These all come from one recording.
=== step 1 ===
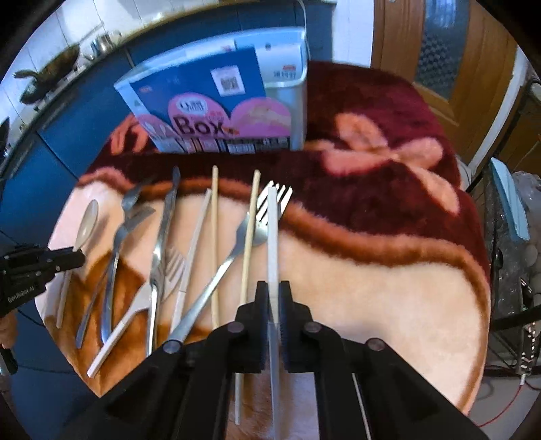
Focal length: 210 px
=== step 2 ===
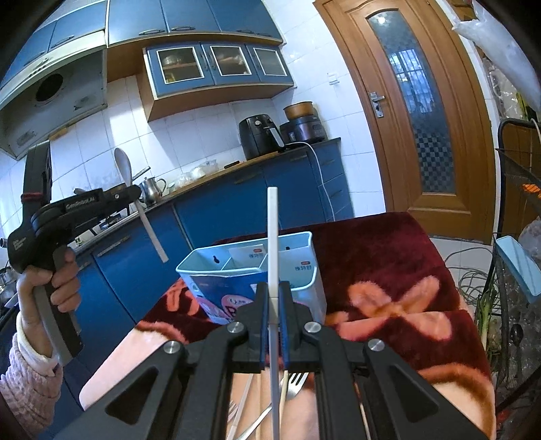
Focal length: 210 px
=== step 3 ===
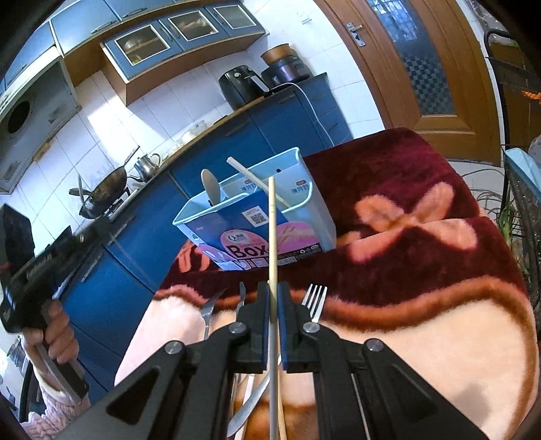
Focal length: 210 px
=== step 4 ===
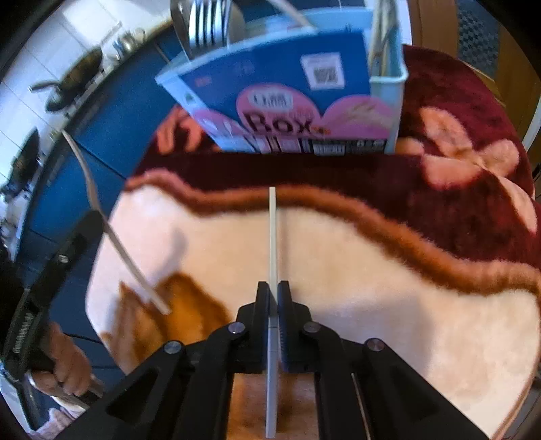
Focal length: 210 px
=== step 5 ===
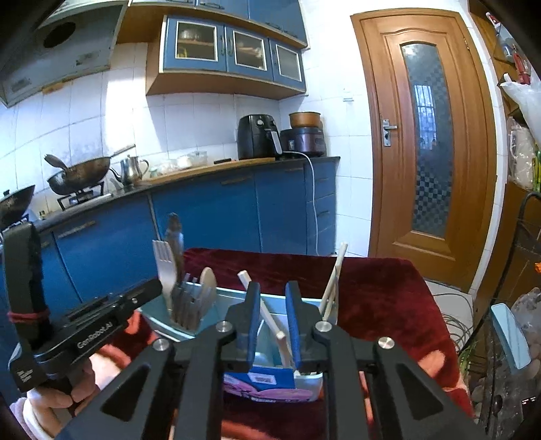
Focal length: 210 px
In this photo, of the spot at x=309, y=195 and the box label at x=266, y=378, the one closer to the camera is the box label at x=266, y=378.
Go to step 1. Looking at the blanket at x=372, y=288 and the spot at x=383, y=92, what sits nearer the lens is the blanket at x=372, y=288.
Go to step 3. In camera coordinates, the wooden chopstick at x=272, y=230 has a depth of 136 mm.
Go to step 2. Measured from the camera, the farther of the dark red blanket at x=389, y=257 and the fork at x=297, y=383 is the dark red blanket.
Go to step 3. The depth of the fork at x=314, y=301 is 191 mm.
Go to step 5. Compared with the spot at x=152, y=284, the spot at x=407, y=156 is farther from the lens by 842 mm.
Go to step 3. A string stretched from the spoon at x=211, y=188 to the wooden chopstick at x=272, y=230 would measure 148 mm.
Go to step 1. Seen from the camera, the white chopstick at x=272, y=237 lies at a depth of 140 mm.
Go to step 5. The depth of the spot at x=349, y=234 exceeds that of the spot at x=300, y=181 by 376 mm.
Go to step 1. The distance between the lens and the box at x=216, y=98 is 132 mm.
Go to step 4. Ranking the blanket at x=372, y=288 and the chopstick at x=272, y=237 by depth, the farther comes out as the chopstick.
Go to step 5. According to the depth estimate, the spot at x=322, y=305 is 169 mm from the camera.
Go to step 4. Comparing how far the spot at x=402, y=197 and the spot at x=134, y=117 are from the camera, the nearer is the spot at x=402, y=197.
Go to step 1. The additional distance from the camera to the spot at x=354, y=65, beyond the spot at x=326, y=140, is 89 mm.
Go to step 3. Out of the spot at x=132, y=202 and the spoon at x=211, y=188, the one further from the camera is the spot at x=132, y=202.
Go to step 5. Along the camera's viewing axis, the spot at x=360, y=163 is 1276 mm out.
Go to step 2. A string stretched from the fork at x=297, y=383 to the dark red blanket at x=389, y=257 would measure 249 mm.
